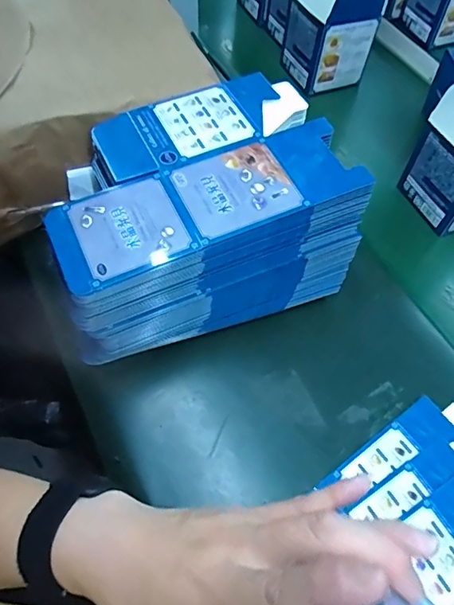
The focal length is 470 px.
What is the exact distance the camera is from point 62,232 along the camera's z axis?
338 mm

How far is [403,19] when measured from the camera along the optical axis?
0.681 meters

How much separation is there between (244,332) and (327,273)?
3.68 inches

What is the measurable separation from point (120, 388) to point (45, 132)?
22.6cm

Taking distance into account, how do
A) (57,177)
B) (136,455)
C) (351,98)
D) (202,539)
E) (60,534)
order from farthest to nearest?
(351,98) → (57,177) → (136,455) → (60,534) → (202,539)

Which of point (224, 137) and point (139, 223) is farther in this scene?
point (224, 137)

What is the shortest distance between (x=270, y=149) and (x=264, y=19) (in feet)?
1.303

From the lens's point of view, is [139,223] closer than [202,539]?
No

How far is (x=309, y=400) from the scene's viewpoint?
1.318 feet

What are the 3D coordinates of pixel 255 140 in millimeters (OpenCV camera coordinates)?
(23, -131, 380)

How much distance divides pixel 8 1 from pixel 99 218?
0.298m

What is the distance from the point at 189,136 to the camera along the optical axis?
0.385 m

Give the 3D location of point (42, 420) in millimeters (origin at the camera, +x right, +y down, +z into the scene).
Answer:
(-232, 149, 591)

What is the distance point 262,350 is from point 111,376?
0.442 feet

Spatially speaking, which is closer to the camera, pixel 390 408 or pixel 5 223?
pixel 390 408

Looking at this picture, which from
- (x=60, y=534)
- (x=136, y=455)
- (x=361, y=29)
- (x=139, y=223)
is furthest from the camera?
(x=361, y=29)

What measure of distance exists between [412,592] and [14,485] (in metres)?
0.237

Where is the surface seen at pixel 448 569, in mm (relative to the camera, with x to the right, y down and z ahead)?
(158, 190, 335)

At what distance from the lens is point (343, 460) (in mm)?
377

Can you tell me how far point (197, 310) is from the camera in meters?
0.384

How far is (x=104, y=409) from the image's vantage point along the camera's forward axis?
388 mm

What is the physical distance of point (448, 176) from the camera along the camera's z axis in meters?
0.462

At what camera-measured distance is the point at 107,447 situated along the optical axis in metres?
0.375
